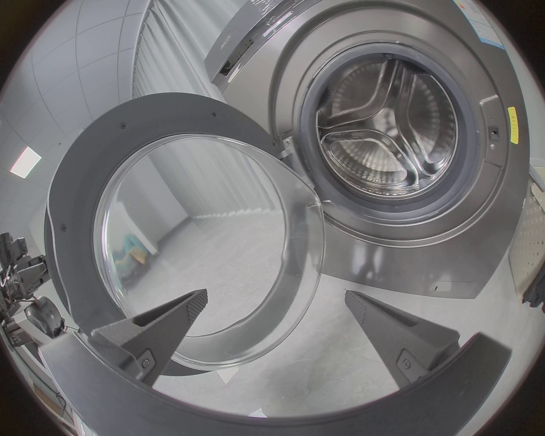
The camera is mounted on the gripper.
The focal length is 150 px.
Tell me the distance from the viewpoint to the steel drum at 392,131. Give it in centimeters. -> Roughly 33.9 centimeters from the viewpoint.
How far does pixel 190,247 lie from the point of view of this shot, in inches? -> About 66.3 inches.
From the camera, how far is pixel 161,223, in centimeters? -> Close to 287.2 centimeters.
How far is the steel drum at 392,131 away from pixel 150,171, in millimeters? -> It's about 3834 millimeters.
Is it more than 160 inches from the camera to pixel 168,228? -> nope
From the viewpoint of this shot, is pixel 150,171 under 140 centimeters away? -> nope
